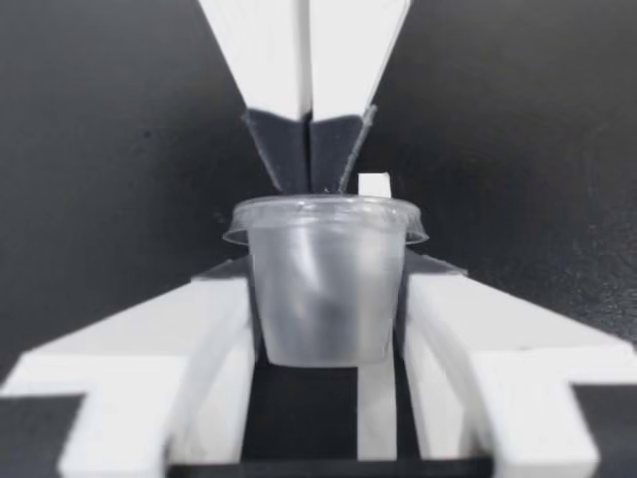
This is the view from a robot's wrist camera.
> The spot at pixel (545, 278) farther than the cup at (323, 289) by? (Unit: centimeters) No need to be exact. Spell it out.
five centimetres
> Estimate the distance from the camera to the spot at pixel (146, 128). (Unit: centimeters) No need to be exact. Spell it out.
seventeen centimetres
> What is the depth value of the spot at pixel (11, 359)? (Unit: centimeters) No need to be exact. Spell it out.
fifteen centimetres
